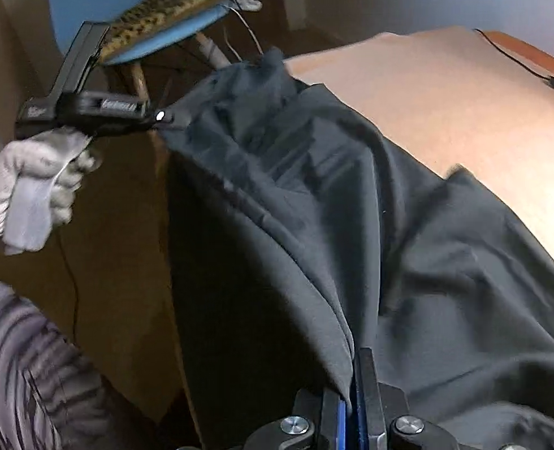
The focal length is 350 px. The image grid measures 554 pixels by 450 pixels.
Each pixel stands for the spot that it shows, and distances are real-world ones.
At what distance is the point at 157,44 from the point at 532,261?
695 millimetres

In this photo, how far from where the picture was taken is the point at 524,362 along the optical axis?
0.125 metres

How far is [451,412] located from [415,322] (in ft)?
0.157

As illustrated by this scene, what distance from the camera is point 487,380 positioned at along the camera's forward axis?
12.5 cm

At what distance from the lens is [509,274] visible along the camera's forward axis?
6.50 inches

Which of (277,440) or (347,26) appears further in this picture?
(347,26)

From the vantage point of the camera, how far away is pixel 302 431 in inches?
2.79

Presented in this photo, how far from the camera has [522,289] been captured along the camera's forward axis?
0.520 feet

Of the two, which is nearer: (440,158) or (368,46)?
(440,158)

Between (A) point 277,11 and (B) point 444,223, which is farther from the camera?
(A) point 277,11

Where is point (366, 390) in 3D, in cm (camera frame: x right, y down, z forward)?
(2.3, 4.5, 8.5)

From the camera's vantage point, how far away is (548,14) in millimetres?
393

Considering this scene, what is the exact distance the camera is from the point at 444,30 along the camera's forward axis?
482 mm

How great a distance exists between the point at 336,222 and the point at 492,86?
317 mm

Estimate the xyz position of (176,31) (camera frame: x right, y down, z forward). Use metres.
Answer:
(-0.219, -0.392, 0.612)

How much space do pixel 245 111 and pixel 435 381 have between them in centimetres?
27.0

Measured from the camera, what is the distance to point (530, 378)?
0.401ft
